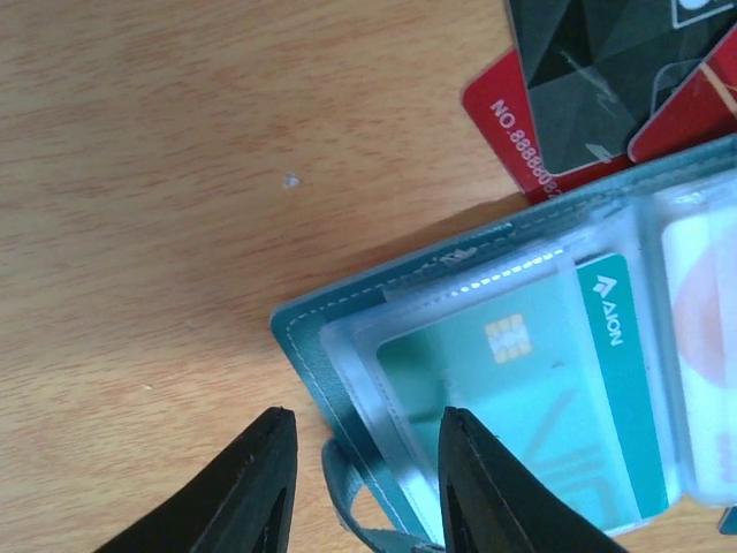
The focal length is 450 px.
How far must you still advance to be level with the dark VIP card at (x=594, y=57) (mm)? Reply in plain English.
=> The forward offset of the dark VIP card at (x=594, y=57) from the gripper's fingertips along the approach axis is 23 millimetres.
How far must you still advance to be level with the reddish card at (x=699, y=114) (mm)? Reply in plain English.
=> The forward offset of the reddish card at (x=699, y=114) from the gripper's fingertips along the approach axis is 21 millimetres.
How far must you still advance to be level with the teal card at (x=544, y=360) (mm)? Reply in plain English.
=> The forward offset of the teal card at (x=544, y=360) from the gripper's fingertips along the approach axis is 9 millimetres.
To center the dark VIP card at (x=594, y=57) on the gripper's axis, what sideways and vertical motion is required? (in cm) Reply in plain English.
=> To line the gripper up with the dark VIP card at (x=594, y=57) in its own frame, it should move 4.2 centimetres right and 7.2 centimetres up.
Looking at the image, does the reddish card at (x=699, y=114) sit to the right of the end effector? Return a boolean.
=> True
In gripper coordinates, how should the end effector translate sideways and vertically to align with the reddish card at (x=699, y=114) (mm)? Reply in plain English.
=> In the end effector's frame, pointing the fingers straight at the reddish card at (x=699, y=114) calls for a shift of 64 millimetres right and 62 millimetres up.
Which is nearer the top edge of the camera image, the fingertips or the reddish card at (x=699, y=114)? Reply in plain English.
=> The reddish card at (x=699, y=114) is closer to the top edge than the fingertips.
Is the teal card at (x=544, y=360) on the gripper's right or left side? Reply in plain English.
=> To bring the tool in line with the teal card at (x=544, y=360), nudge it right.
